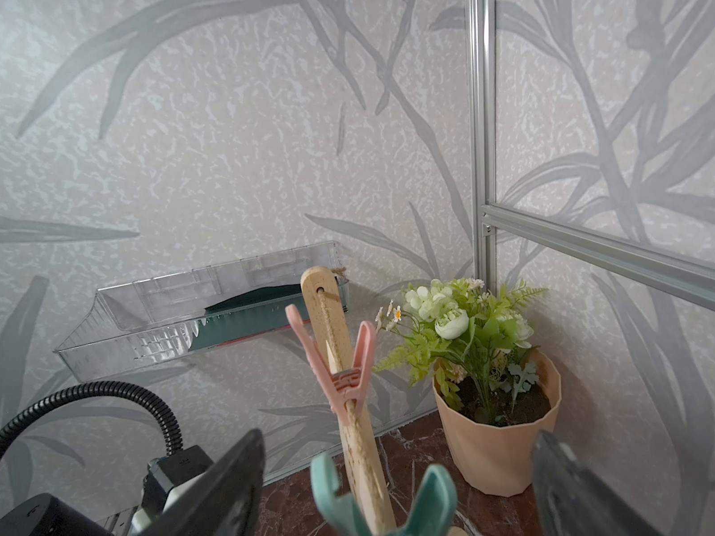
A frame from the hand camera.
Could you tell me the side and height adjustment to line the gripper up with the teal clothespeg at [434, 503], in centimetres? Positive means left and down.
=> (-1.2, 2.1)
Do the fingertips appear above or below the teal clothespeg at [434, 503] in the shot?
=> above
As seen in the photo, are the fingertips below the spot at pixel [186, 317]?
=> yes
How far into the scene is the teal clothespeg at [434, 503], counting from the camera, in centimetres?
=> 9.9
